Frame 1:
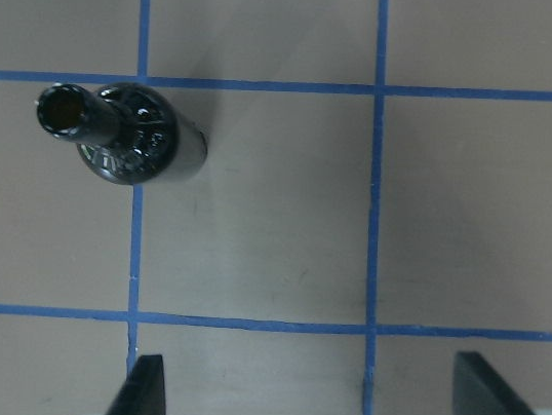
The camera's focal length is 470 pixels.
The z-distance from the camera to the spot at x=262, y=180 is 480 mm.
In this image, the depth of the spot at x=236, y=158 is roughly 479 mm.
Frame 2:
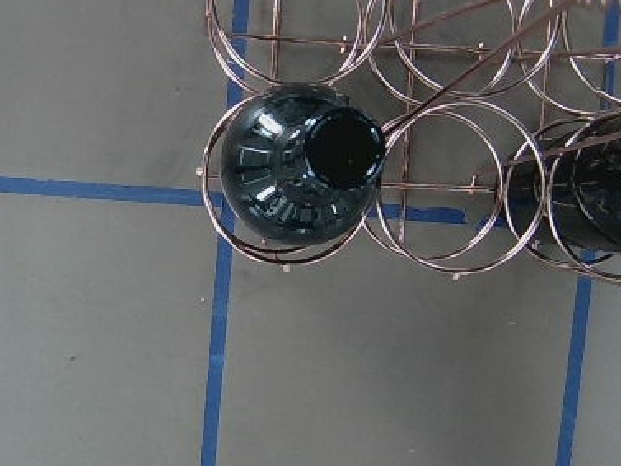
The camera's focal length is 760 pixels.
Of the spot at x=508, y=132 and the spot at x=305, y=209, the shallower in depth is the spot at x=305, y=209.
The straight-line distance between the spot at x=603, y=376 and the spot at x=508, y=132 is 176 mm.
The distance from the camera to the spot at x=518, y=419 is 520 mm.
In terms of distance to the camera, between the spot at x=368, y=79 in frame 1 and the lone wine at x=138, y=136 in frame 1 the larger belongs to the spot at x=368, y=79 in frame 1.
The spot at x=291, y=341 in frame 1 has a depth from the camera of 487 mm.
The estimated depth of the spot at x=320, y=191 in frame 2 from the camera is 248 mm.
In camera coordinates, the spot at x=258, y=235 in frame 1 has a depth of 482 mm.
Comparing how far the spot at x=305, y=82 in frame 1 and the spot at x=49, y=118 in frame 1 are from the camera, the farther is the spot at x=305, y=82 in frame 1.
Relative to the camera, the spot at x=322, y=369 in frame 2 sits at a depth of 501 mm.
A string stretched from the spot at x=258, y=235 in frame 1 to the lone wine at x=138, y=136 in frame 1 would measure 203 mm.
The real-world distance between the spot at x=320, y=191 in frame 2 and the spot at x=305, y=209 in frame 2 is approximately 72 mm.
